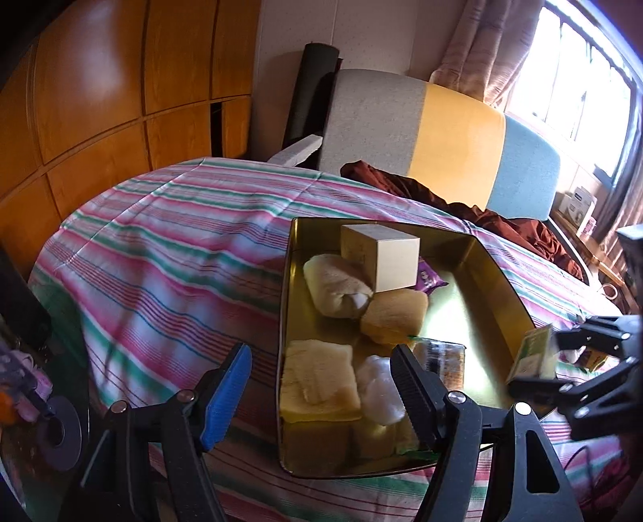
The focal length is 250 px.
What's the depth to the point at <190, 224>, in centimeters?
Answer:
35.8 centimeters
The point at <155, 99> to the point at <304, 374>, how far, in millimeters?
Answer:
921 millimeters
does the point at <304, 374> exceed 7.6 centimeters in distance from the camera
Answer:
yes
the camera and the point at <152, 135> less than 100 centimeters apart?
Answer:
yes
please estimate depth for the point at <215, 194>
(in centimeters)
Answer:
43.6 centimeters
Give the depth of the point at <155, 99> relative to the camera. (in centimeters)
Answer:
51.0 centimeters
